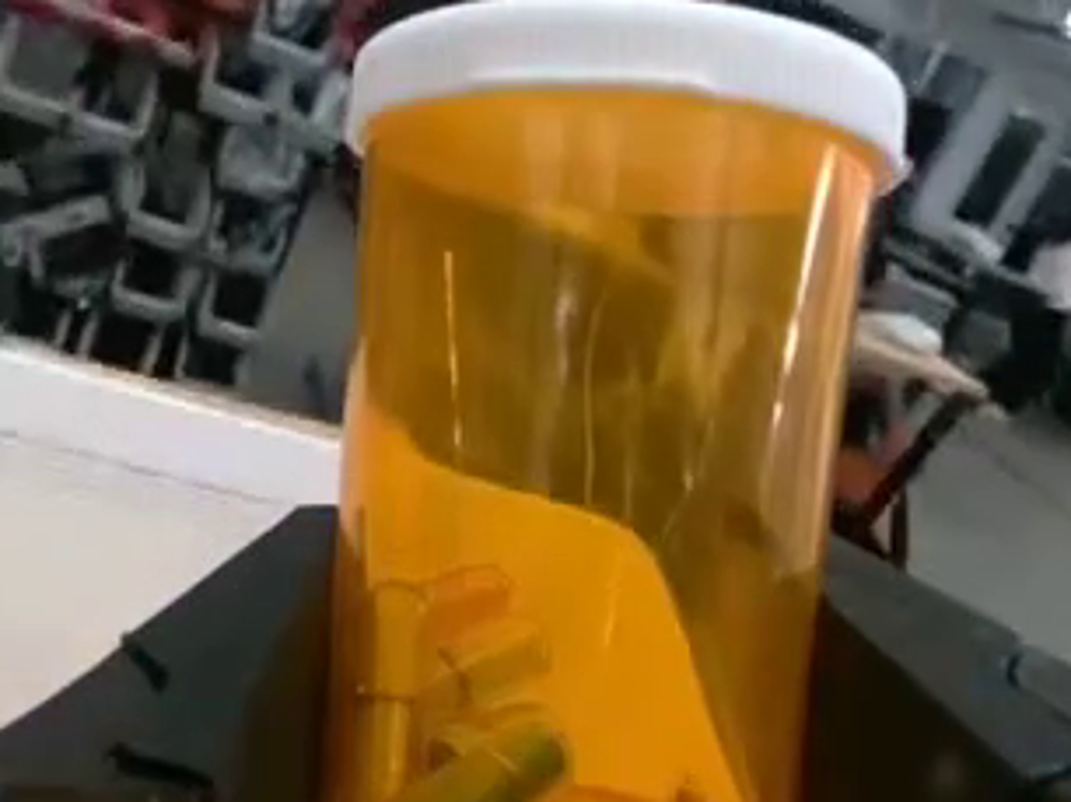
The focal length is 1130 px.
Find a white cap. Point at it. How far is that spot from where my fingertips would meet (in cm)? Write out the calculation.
Where the fingertips would meet: pixel (523, 549), depth ~ 10.9 cm
White cap: pixel (638, 40), depth ~ 8.2 cm
Forward = object depth - fingertip depth = 8.2 - 10.9 = -2.7 cm
Right of the fingertips ~ 0.6 cm
Down from the fingertips ~ -4.2 cm
Distance = sqrt(forward**2 + right**2 + down**2) = sqrt((-2.7)**2 + 0.6**2 + (-4.2)**2) = 5.0 cm
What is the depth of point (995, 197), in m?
4.446
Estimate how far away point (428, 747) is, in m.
0.084
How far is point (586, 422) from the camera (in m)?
0.083
